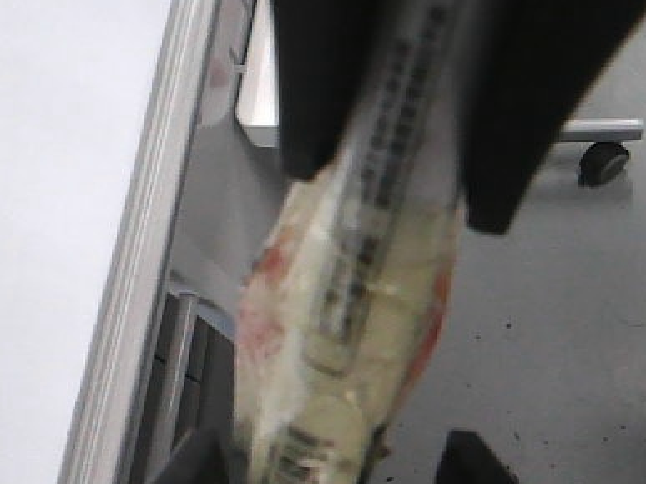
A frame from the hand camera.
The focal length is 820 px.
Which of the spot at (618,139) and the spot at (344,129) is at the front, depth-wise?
Going with the spot at (344,129).
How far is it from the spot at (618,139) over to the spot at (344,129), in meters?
Around 1.130 m, point to point.
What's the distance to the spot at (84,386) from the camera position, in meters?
Roughly 0.279 m.
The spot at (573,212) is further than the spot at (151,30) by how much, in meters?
0.828 m behind.
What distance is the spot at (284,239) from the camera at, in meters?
It's roughly 0.098 m from the lens.
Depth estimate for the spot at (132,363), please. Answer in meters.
0.290 m from the camera.
